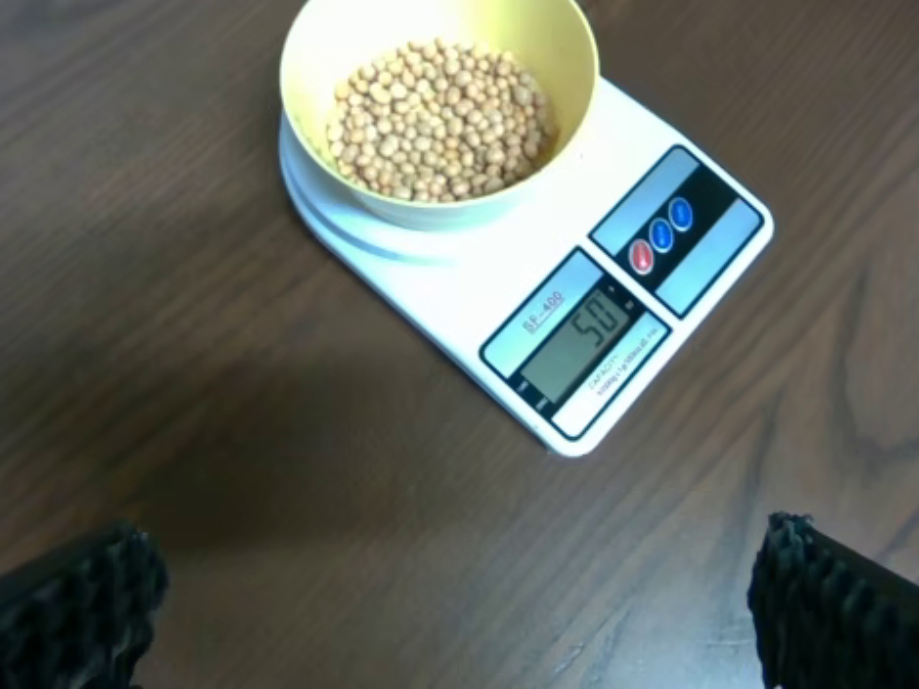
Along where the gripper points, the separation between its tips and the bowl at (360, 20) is 0.22 metres.
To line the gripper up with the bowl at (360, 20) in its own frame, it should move 0.04 metres left and 0.07 metres up.
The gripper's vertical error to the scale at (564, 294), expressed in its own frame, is 0.03 metres down.
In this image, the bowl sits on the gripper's left.
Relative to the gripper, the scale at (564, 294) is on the right.
